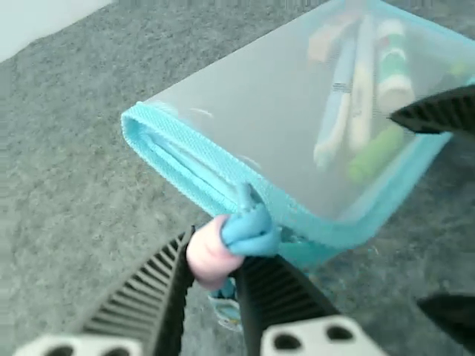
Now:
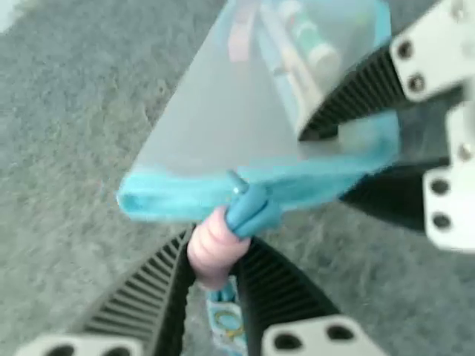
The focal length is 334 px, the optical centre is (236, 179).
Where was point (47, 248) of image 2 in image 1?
[113, 204]
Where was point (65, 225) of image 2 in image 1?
[137, 186]
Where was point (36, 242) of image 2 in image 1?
[105, 196]
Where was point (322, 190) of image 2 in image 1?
moved
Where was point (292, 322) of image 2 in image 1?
on the gripper
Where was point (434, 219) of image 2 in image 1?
out of view
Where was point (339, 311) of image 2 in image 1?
on the gripper
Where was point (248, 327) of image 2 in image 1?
on the gripper
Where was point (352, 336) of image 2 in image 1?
on the gripper
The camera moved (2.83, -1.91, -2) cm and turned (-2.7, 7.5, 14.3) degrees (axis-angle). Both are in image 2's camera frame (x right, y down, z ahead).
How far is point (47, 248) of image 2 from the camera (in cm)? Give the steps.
Same point in image 1: (113, 204)
Lens distortion: small
With the camera's turn undone = (113, 204) rotated by (2.7, -7.5, -14.3) degrees = (71, 226)
Disparity in x = 71 - 47 = 24 px
Pixels from centre = 71 - 236 = -165 px
Depth = (focal length * move right - pixels from centre * move ahead) / disparity = (334 * 2.83 - (-165) * (-2)) / 24 = (945.22 - 330) / 24 = 615.22 / 24 = 25.6 cm
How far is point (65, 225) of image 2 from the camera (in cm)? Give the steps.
Same point in image 1: (137, 186)
Lens distortion: small
With the camera's turn undone = (137, 186) rotated by (2.7, -7.5, -14.3) degrees = (91, 201)
Disparity in x = 91 - 65 = 26 px
Pixels from centre = 91 - 236 = -145 px
Depth = (focal length * move right - pixels from centre * move ahead) / disparity = (334 * 2.83 - (-145) * (-2)) / 26 = (945.22 - 290) / 26 = 655.22 / 26 = 25.2 cm
